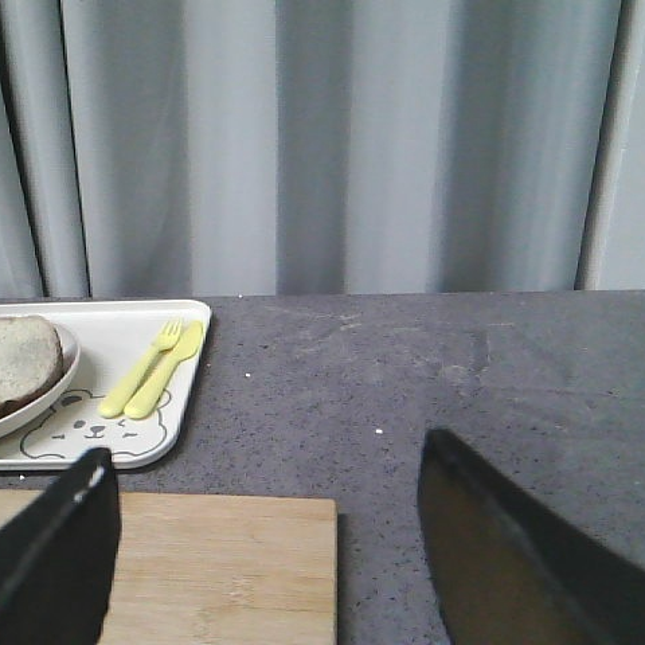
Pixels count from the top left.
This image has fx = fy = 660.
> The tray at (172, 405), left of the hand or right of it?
Left
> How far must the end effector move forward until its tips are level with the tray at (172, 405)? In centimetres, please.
Around 38.4 centimetres
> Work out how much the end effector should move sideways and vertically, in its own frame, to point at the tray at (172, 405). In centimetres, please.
Left by 7.8 centimetres and down by 19.6 centimetres
